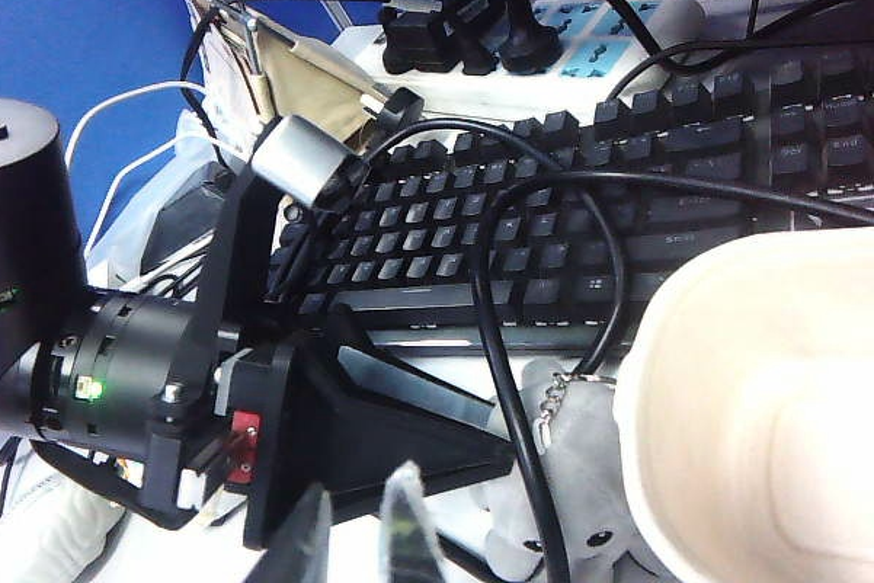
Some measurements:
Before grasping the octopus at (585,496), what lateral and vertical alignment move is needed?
right by 6.3 cm, then down by 10.6 cm
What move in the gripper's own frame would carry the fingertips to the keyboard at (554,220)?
right by 7.1 cm, then down by 7.9 cm, then forward by 21.3 cm
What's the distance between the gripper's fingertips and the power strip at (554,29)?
37.7 cm
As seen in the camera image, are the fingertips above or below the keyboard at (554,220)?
below
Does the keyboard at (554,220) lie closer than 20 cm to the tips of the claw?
no
